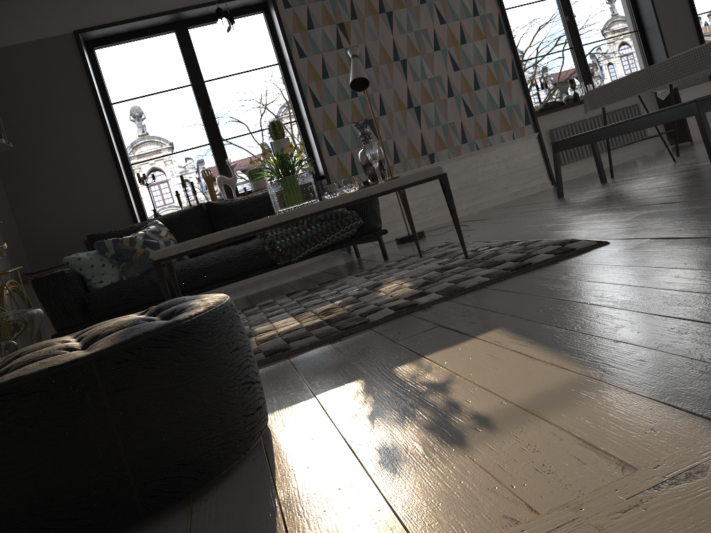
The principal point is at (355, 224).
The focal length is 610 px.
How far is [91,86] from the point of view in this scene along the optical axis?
5.45m

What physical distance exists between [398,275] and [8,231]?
3624 millimetres

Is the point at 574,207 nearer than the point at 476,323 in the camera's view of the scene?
No

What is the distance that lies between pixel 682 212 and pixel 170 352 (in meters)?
2.34

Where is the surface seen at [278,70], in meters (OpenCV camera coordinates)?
(-4.62, -9.29, 37.01)

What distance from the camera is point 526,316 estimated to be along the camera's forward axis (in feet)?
5.79

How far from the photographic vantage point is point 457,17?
6.30 m

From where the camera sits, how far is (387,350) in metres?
1.85

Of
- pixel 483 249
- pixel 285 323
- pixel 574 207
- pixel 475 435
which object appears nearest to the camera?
pixel 475 435

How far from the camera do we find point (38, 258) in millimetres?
5322

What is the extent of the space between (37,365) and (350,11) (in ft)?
17.9

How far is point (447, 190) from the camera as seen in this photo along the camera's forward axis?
3.05 metres

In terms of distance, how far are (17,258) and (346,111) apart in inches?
125

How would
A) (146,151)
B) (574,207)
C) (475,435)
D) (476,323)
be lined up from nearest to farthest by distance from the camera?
(475,435) → (476,323) → (574,207) → (146,151)

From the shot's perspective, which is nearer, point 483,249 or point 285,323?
point 285,323

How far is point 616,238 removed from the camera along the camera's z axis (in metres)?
2.53

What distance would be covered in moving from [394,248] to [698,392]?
4.02 metres

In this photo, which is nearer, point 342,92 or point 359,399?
point 359,399

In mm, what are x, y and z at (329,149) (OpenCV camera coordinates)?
(-252, -726, 5943)

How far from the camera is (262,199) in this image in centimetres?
466

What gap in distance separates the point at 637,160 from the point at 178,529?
6553 millimetres

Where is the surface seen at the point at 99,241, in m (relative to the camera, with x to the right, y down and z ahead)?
(-1.72, 0.11, 4.12)

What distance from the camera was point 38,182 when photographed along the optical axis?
210 inches
